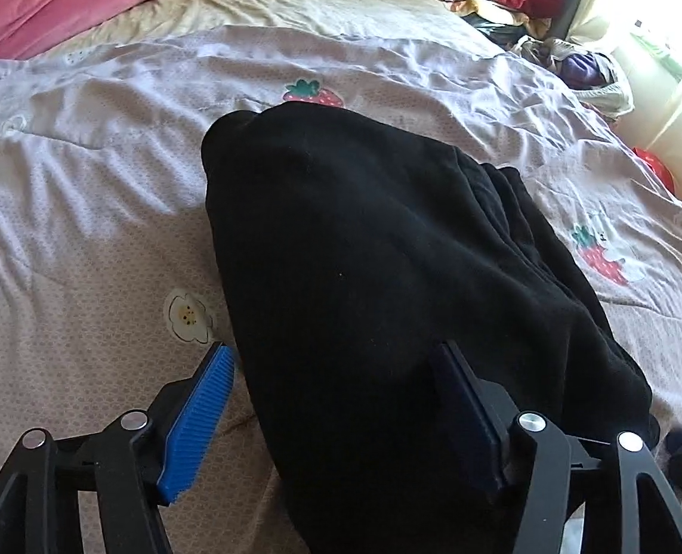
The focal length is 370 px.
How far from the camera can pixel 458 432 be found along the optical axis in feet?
0.29

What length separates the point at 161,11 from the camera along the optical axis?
0.52 meters

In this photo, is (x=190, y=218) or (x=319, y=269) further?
(x=190, y=218)

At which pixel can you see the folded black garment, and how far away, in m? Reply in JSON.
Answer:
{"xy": [391, 260], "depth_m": 0.133}

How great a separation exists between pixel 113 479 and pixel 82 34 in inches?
30.62

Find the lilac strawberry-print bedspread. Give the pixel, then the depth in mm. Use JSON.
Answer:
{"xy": [62, 249], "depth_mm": 188}

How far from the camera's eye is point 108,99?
0.855 ft

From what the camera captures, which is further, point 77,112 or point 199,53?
point 199,53

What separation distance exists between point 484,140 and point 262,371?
30.9 centimetres

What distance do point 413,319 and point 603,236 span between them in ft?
0.94

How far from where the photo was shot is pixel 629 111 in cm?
101.6

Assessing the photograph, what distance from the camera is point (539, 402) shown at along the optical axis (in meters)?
0.12

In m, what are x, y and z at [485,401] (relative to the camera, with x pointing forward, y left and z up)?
(0.084, -0.036, -0.031)

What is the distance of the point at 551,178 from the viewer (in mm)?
307

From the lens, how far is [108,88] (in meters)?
0.26

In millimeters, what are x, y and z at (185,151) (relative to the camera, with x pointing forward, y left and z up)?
(254, 119, 96)

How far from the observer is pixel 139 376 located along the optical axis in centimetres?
16.1

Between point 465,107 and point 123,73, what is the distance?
373mm

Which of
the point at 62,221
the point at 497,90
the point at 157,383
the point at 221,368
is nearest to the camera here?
the point at 221,368
